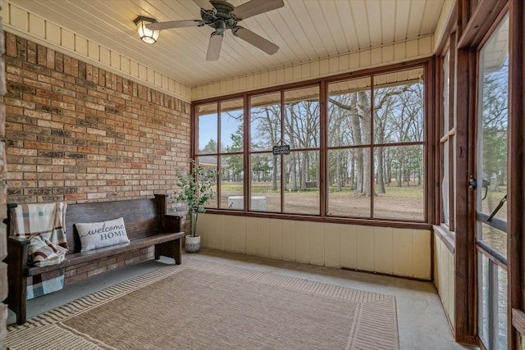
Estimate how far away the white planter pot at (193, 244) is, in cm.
452.3
